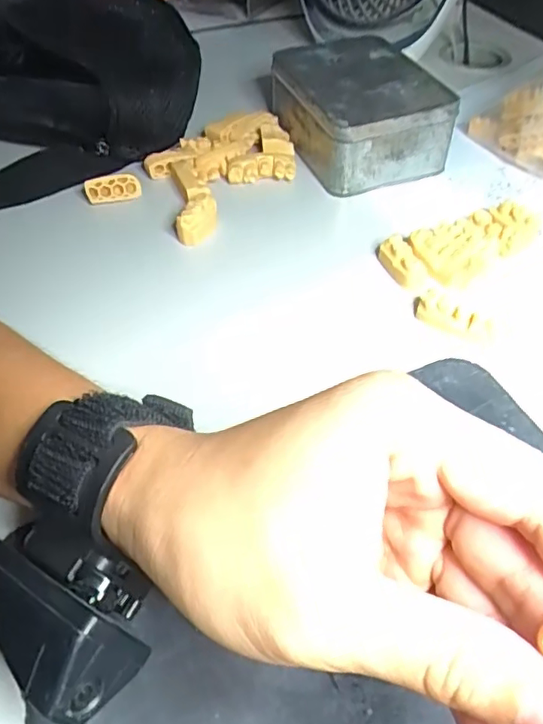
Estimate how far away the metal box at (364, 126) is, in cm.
40.8
